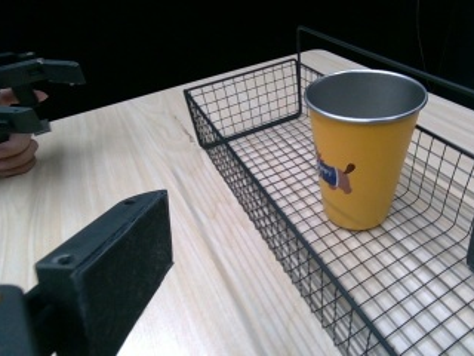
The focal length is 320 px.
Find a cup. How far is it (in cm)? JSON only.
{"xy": [362, 149], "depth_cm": 21.3}
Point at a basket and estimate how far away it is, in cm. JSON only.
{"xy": [243, 95], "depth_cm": 51.6}
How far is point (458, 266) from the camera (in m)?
0.24
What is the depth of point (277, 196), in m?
0.32
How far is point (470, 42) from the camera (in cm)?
140.2
